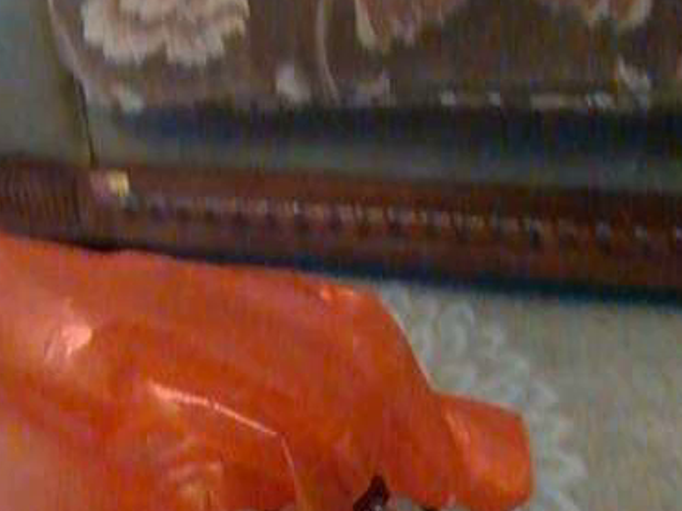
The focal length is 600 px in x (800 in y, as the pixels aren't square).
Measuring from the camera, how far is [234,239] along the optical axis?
2.599 ft

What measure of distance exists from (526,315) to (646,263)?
154mm

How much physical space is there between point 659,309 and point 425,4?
0.473 meters

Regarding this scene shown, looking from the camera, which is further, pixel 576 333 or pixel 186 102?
pixel 576 333

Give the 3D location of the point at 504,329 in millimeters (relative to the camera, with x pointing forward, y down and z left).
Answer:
(794, 74, -213)

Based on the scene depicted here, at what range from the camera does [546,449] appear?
666mm

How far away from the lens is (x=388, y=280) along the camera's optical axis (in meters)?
0.873

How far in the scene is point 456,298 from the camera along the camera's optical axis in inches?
33.03

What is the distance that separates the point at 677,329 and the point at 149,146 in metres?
0.697

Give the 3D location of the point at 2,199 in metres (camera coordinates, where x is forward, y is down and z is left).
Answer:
(0.821, -0.060, 0.483)

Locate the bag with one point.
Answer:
[74,414]

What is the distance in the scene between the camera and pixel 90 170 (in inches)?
30.93

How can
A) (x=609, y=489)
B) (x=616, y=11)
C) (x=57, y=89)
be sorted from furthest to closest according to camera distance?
(x=57, y=89) → (x=609, y=489) → (x=616, y=11)

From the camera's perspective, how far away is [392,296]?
2.790 ft

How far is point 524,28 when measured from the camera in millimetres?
555

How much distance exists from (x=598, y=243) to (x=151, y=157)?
1.826 feet

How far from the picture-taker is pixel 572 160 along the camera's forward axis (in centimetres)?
69.3

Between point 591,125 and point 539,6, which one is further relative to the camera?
point 591,125
